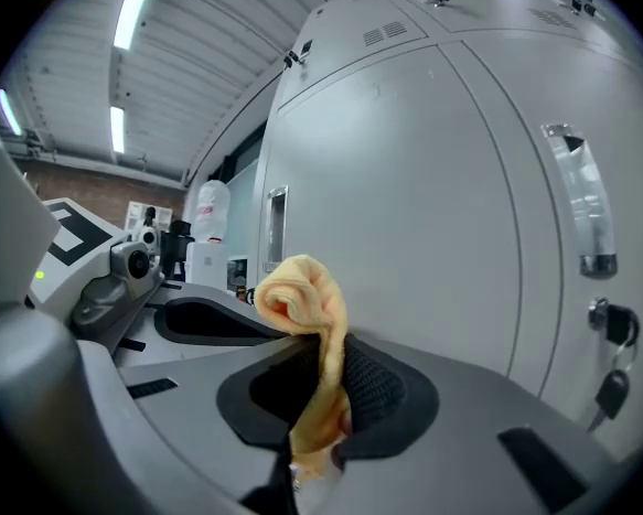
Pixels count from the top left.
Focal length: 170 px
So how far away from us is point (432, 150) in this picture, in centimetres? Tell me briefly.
It's roughly 9.6 centimeters from the lens.

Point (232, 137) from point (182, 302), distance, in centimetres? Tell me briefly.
Looks like 328.6 centimeters.

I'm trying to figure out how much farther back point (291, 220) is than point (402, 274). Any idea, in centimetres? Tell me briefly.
7.3 centimeters more distance.

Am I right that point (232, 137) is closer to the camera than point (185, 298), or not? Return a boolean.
False

